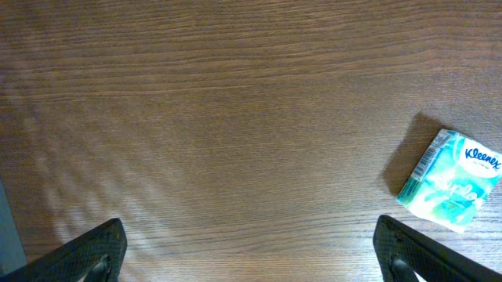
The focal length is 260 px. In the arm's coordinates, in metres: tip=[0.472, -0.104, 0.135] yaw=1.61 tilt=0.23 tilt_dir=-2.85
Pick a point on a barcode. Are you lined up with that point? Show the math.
Barcode: pixel (431, 153)
Going straight down, the gripper lands at: (259, 142)
Offset right in the picture: about 0.147 m
Offset up in the picture: about -0.003 m
Picture right, in the arm's axes = (cos(yaw), sin(yaw)) = (cos(1.61), sin(1.61)) = (-0.039, 0.999)
Picture up, in the arm's axes = (-sin(yaw), cos(yaw)) = (-0.999, -0.039)
Move = offset right * picture right + offset up * picture up = 0.147 * (-0.039, 0.999) + (-0.003) * (-0.999, -0.039) = (-0.003, 0.147) m
Goal = tip + move = (0.472, -0.104) + (-0.003, 0.147) = (0.469, 0.043) m
Length of the move = sqrt((-0.003)^2 + 0.147^2) = 0.147 m
Lined up (within 0.02 m)? 0.147 >= 0.02, so no
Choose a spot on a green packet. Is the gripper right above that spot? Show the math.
Green packet: pixel (450, 184)
Going straight down, the gripper lands at: (259, 142)
Offset right in the picture: about 0.157 m
Offset up in the picture: about -0.025 m
Picture right, in the arm's axes = (cos(yaw), sin(yaw)) = (cos(1.61), sin(1.61)) = (-0.039, 0.999)
Picture up, in the arm's axes = (-sin(yaw), cos(yaw)) = (-0.999, -0.039)
Move = offset right * picture right + offset up * picture up = 0.157 * (-0.039, 0.999) + (-0.025) * (-0.999, -0.039) = (0.019, 0.158) m
Goal = tip + move = (0.472, -0.104) + (0.019, 0.158) = (0.491, 0.054) m
Length of the move = sqrt(0.019^2 + 0.158^2) = 0.159 m
Lined up (within 0.02 m)? 0.159 >= 0.02, so no
